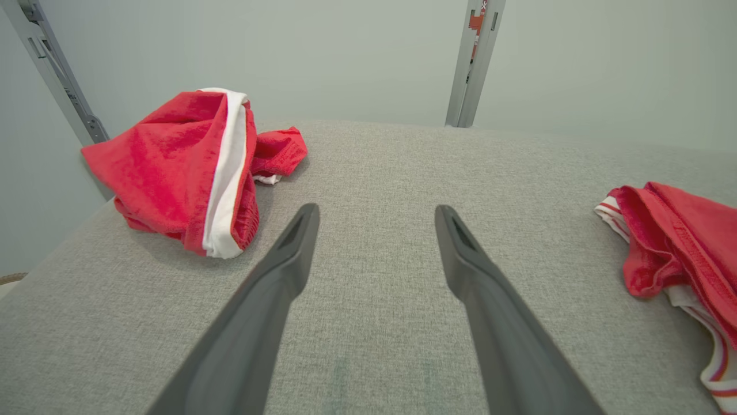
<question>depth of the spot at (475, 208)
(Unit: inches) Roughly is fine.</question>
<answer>The spot at (475, 208) sits about 10 in away.</answer>
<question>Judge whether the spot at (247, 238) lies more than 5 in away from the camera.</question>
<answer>Yes.</answer>
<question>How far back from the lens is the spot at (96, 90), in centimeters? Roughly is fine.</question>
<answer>71 cm or so.</answer>
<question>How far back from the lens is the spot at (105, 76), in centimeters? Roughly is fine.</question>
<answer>It's roughly 69 cm from the lens.</answer>
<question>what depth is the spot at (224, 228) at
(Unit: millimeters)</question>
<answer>Close to 183 mm.</answer>
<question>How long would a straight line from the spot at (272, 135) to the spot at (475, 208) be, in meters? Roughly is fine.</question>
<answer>0.22 m</answer>
